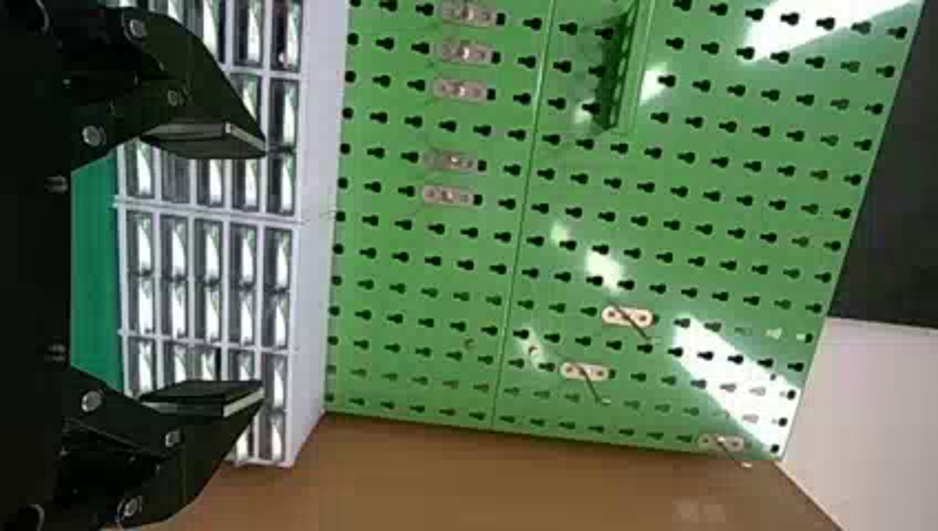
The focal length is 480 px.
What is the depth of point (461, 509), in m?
0.623
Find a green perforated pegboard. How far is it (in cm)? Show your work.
Pixel: (666, 136)
Edge pixels: (341, 194), (851, 230)
Apparent size = sqrt((851 - 341)^2 + (230 - 194)^2) = 511 px
Real size ≈ 75.1 cm
Depth = focal length * real size / apparent size = 480 * 75.1 / 511 = 70.5 cm
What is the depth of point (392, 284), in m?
0.730
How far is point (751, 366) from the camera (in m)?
0.754
